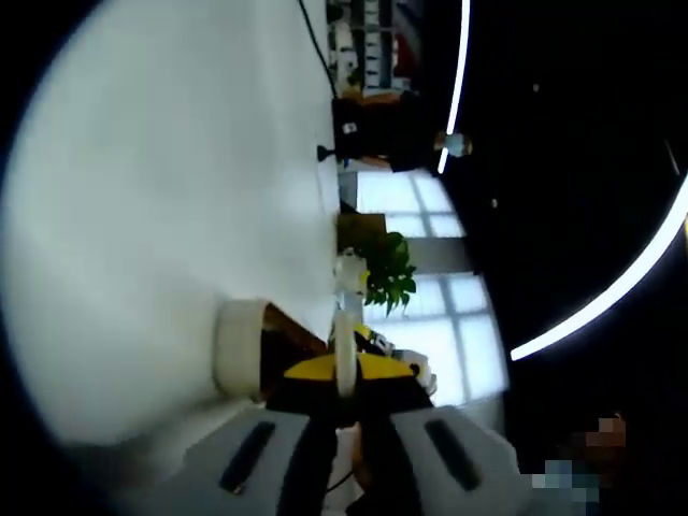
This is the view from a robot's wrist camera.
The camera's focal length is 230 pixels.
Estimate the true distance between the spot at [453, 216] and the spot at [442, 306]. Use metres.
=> 1.657 metres.
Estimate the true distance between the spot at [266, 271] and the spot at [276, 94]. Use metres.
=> 0.186 metres.
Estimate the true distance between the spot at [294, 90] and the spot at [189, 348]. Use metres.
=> 0.327 metres.
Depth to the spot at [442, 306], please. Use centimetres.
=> 267.9 centimetres.
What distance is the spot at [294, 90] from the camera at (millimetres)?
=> 251 millimetres.
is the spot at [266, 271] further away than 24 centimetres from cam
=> No.
